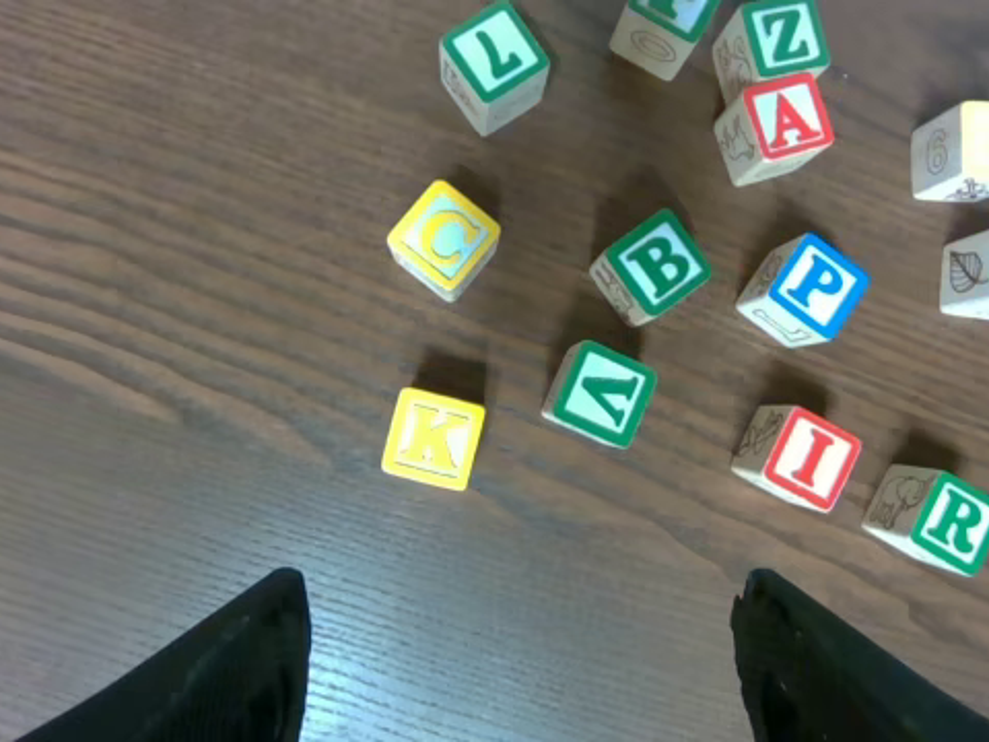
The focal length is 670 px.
(1) Would denying that the red-faced cube located at (794, 460) is to the left of the green-faced cube located at (602, 390) be a mistake?
(A) no
(B) yes
Solution: A
(2) Which half of the frame is the worse place to drop a tool that must not touch the red-faced cube located at (794, 460), left or right?
(A) left
(B) right
Solution: B
